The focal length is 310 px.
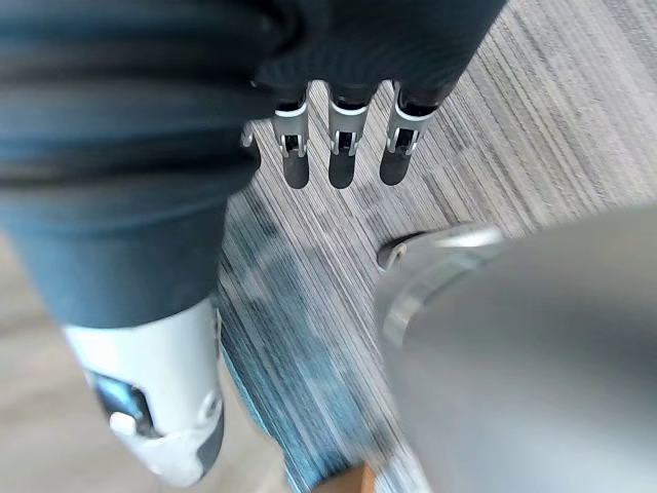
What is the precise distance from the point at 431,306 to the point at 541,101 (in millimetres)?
556

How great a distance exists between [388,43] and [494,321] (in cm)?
10.1

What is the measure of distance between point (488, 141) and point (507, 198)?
0.105m

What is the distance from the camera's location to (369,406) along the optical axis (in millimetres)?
609

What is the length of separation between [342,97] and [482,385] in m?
0.121

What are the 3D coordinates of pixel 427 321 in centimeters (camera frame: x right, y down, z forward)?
(5.1, 3.0, 14.6)

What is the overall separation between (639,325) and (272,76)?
0.398ft

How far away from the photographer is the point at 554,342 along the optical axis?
99 millimetres

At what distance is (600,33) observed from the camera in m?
0.482

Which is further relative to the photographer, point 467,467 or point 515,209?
point 515,209

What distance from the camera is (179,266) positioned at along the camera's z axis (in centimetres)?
6.6

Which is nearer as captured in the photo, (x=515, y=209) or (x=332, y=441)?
(x=515, y=209)

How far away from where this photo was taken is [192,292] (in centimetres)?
7.2

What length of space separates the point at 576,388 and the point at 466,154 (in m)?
0.537

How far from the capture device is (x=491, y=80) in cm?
52.8

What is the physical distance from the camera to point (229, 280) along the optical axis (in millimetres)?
656

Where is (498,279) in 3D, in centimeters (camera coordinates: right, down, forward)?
(7.5, 0.9, 13.1)

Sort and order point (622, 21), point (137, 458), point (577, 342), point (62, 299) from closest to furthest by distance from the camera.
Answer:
point (62, 299)
point (577, 342)
point (137, 458)
point (622, 21)

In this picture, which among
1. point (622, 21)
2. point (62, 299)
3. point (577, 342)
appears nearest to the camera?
point (62, 299)

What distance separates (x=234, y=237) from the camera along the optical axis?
645mm

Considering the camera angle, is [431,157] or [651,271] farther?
[431,157]

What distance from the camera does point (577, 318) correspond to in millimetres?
100

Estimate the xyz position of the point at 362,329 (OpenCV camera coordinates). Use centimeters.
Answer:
(8.4, 13.9, 61.0)
